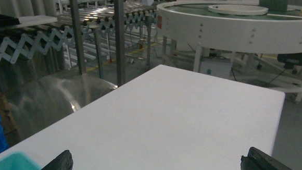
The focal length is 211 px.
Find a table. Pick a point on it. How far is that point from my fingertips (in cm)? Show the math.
Where the fingertips would meet: pixel (160, 153), depth ~ 10.0 cm
Table: pixel (178, 126), depth ~ 56.2 cm
Ahead = object depth - fingertip depth = 56.2 - 10.0 = 46.2 cm
Right of the fingertips ~ 8.9 cm
Down from the fingertips ~ 3.3 cm
Straight-line distance = sqrt(ahead**2 + right**2 + down**2) = sqrt(46.2**2 + 8.9**2 + 3.3**2) = 47.2 cm
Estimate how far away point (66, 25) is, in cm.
162.5
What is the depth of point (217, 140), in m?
0.51
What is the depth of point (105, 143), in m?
0.50
